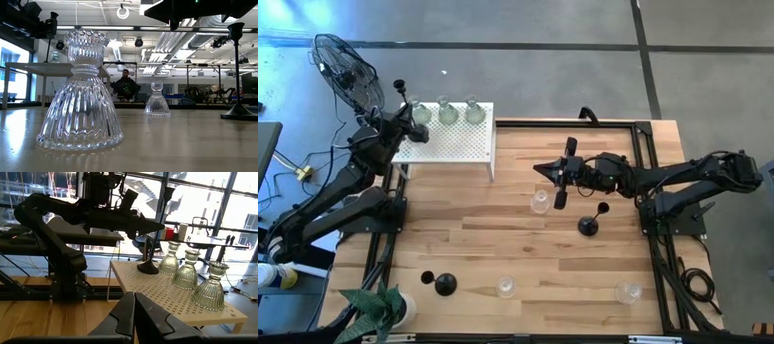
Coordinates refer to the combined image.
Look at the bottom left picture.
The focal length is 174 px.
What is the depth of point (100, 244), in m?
0.97
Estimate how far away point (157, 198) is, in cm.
342.1
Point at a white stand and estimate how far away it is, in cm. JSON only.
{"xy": [180, 301], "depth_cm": 37.5}
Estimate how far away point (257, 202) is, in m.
3.95
